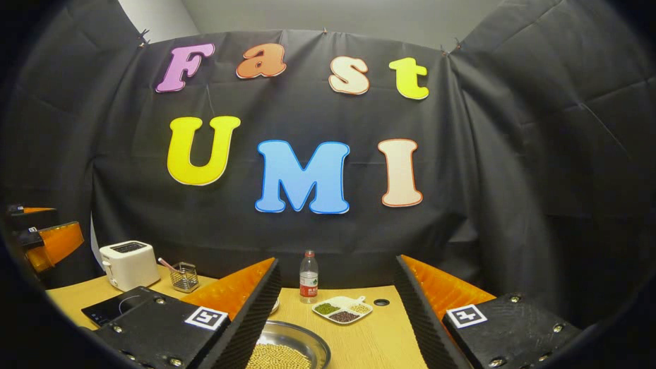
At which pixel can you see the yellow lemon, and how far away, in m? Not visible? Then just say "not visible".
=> not visible
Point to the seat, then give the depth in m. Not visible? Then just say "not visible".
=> not visible
